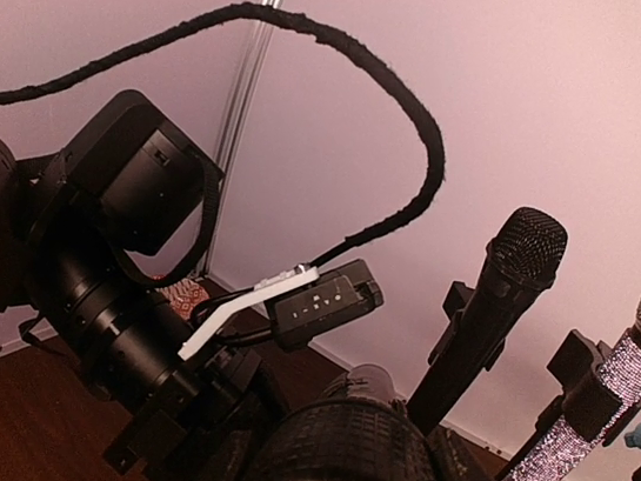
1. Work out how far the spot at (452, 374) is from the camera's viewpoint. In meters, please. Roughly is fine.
About 0.27 m from the camera.
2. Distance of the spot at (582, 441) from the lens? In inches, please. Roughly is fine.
Its depth is about 8 in.
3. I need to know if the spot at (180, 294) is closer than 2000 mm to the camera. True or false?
true
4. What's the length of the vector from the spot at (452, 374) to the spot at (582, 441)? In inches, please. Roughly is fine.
approx 4 in
